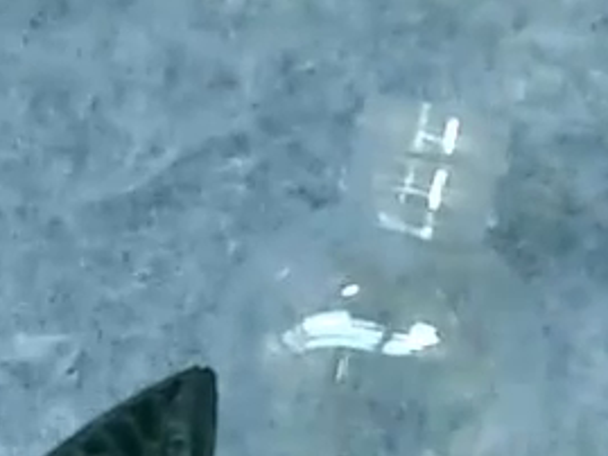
The distance between the lens and the spot at (491, 373) is 141 millimetres.
The range from the camera to the spot at (335, 360) is 140 millimetres.
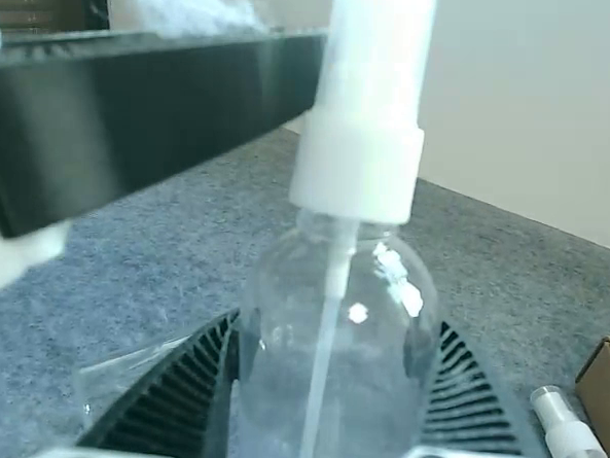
The distance between the lens and the spot at (607, 274) is 369 millimetres.
The range from the camera to the spot at (353, 412) is 94 millimetres.
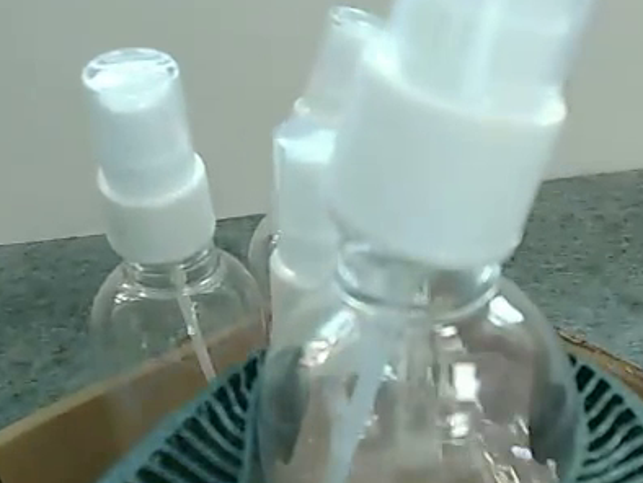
The distance between the lens and the spot at (616, 126) is 395 millimetres.
The range from the camera to the spot at (51, 387) is 288 millimetres.
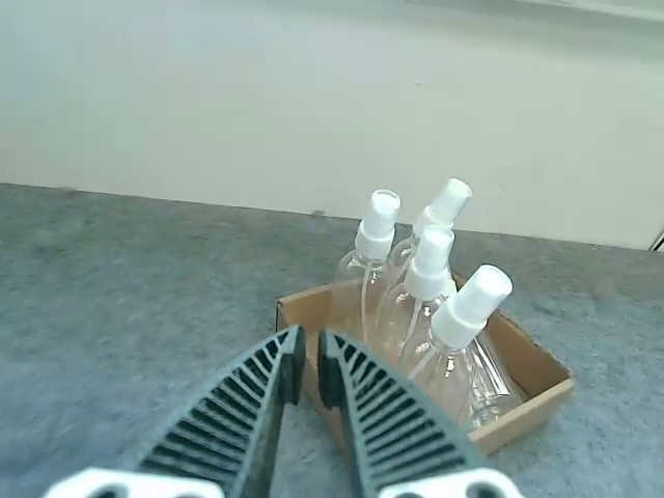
The distance between the lens and the spot at (386, 481) is 75 millimetres.
The range from the camera to the spot at (380, 148) is 467 millimetres.
